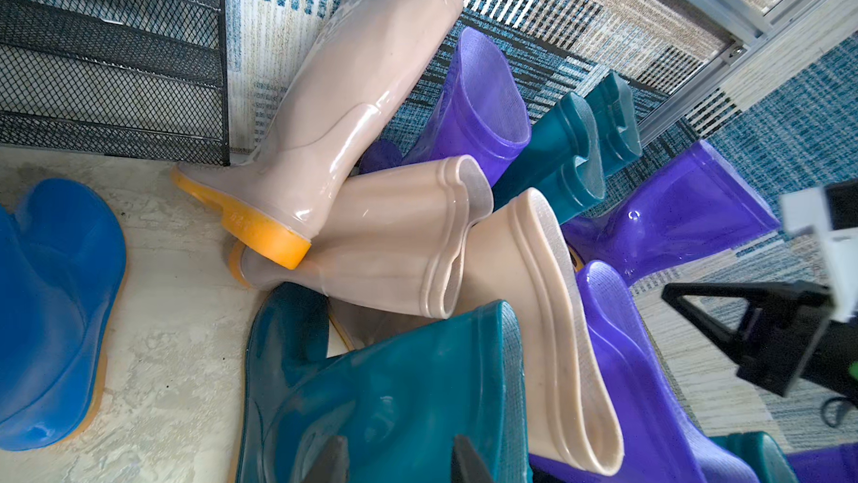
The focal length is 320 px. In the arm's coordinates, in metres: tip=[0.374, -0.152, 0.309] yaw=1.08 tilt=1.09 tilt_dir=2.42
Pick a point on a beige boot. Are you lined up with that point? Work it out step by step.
Beige boot: pixel (383, 34)
Going straight down, the gripper lands at: (287, 480)
Gap right in the image ~ -0.005 m (as if seen from straight overhead; perspective puts the point's pixel right of the landing spot)
Gap up in the image ~ 0.298 m
Image right, in the arm's axes = (cos(yaw), sin(yaw)) = (cos(1.08), sin(1.08)) = (0.471, 0.882)
Image up, in the arm's axes = (-sin(yaw), cos(yaw)) = (-0.882, 0.471)
Move = gap right * image right + gap up * image up = -0.005 * (0.471, 0.882) + 0.298 * (-0.882, 0.471) = (-0.265, 0.136) m
Goal = tip + move = (0.374, -0.152) + (-0.265, 0.136) = (0.109, -0.016) m
Length of the move = sqrt((-0.265)**2 + 0.136**2) = 0.298 m
Lined up (within 0.02 m)? 0.298 >= 0.02, so no
